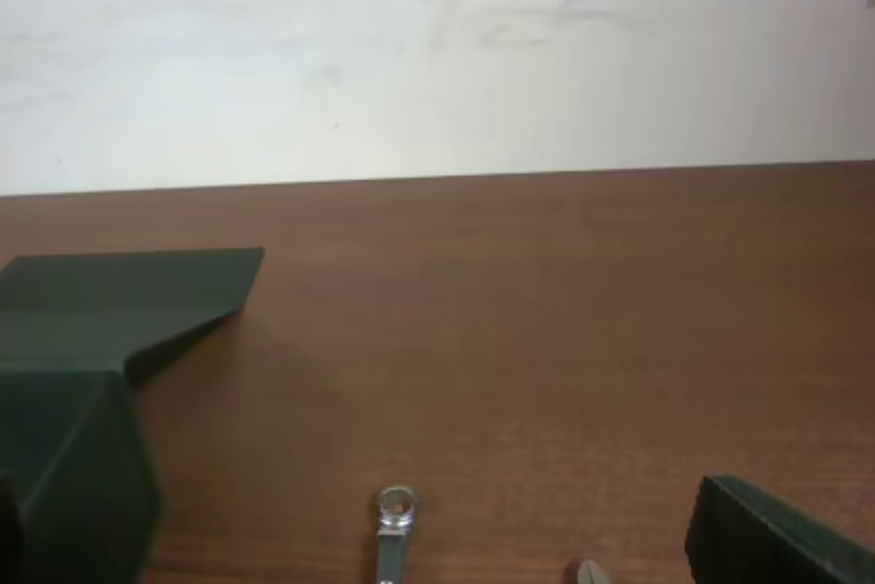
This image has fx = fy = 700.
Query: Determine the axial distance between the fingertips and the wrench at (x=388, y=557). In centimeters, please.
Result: 14.8
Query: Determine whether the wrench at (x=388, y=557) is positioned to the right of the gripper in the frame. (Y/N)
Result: Y
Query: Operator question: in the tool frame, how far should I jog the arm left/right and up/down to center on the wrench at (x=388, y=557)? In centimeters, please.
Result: 1.4 right; 17.4 down
